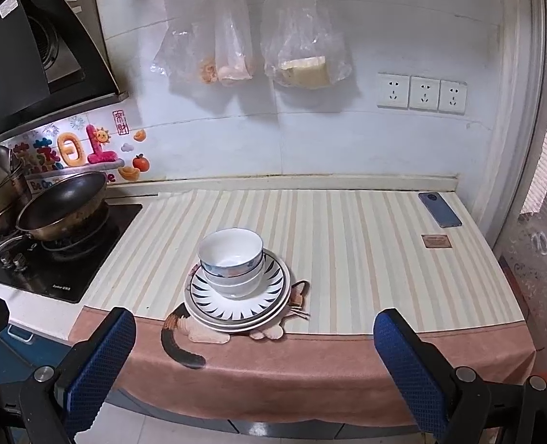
**Question:** Is it the case that the surface at (126, 334) lies farther from the camera than the surface at (297, 95)?
**Answer:** no

**Question:** What's the depth of the surface at (103, 212) in this frame?
**Answer:** 740 mm from the camera.

**Question:** What's the depth of the surface at (177, 184) in this frame?
**Answer:** Maybe 902 mm.

**Question:** Check whether the surface at (212, 164) lies at a greater depth than the surface at (327, 405).
**Answer:** yes

